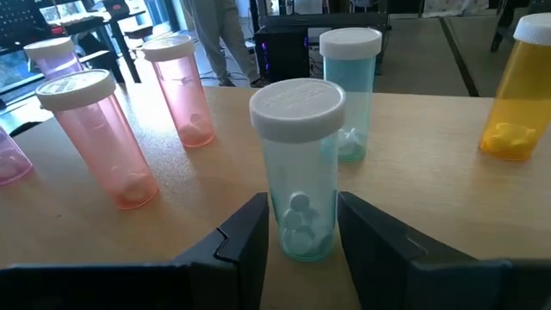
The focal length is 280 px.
Q: Suppose the pink white-capped plastic medicine bottle seen at (77, 96) stays put and the orange bottle seen at (519, 117) is blown away from it. Would the orange bottle seen at (519, 117) drift to the right in the photo?
A: Yes.
Q: If this photo were rotated a quarter turn clockwise, would the pink white-capped plastic medicine bottle seen at (77, 96) end up above or below the orange bottle seen at (519, 117)?
A: Above.
